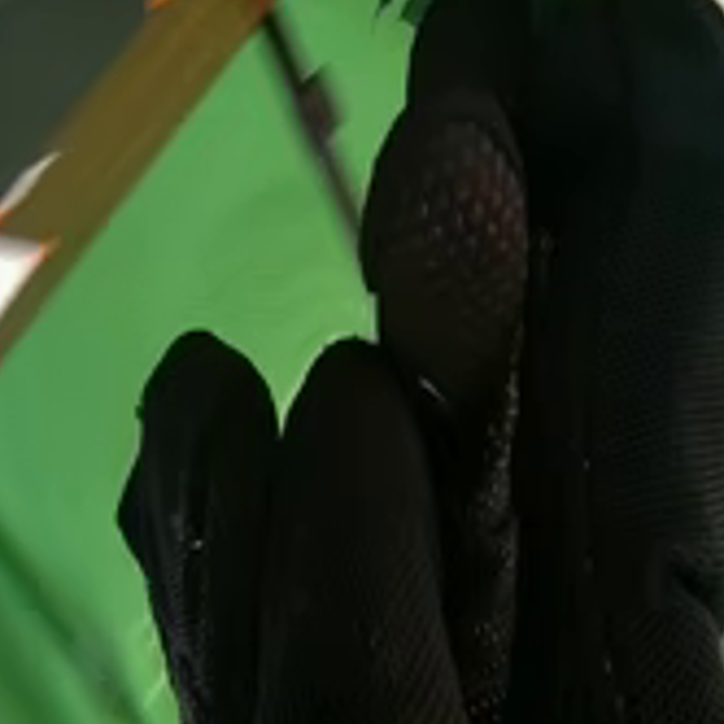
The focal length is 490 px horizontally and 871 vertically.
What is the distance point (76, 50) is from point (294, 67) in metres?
0.213

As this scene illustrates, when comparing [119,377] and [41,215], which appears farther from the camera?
[119,377]

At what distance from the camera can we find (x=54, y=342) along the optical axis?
118.0 centimetres

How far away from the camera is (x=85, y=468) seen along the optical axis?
3.990ft

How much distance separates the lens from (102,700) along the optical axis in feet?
4.108

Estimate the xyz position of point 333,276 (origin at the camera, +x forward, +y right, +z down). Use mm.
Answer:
(1243, -68, -118)

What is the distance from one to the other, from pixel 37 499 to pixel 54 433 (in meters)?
0.101

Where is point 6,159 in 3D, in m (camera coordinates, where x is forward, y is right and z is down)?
(0.245, -0.168, -0.054)

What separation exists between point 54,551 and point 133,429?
0.253m

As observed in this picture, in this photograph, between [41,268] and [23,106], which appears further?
[41,268]

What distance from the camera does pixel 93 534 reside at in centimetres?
123.2

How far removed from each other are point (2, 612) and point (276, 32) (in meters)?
1.211

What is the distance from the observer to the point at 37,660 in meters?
1.221

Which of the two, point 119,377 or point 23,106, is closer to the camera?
point 23,106

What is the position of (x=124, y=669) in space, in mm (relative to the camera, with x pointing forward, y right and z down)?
(1260, -598, 438)

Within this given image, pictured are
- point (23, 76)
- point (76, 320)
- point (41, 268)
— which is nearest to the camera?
point (23, 76)

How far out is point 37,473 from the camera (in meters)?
1.205

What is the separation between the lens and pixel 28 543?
1213mm

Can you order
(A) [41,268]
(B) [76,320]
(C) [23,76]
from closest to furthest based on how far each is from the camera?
1. (C) [23,76]
2. (A) [41,268]
3. (B) [76,320]

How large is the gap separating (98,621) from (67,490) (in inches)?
7.79

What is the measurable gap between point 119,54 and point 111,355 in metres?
1.034

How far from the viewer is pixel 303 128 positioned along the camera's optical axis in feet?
1.403

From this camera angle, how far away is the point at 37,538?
1215 millimetres
